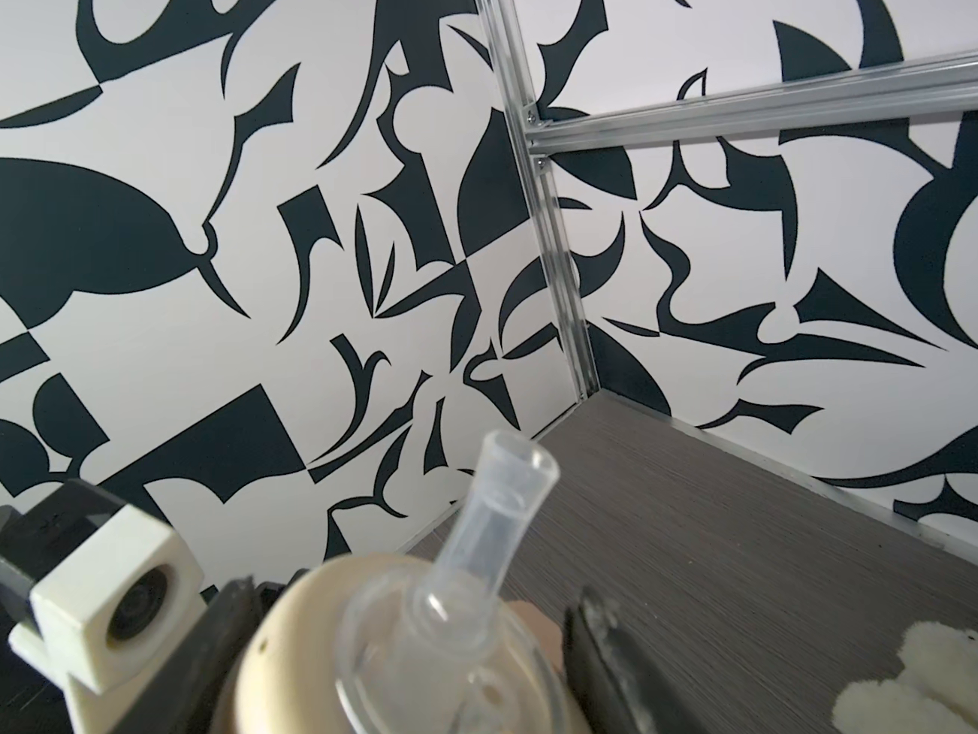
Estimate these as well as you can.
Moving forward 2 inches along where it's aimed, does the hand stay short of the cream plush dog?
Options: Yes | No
Yes
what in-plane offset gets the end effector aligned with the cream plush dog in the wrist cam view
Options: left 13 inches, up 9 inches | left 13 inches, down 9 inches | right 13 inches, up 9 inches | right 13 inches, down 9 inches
right 13 inches, down 9 inches
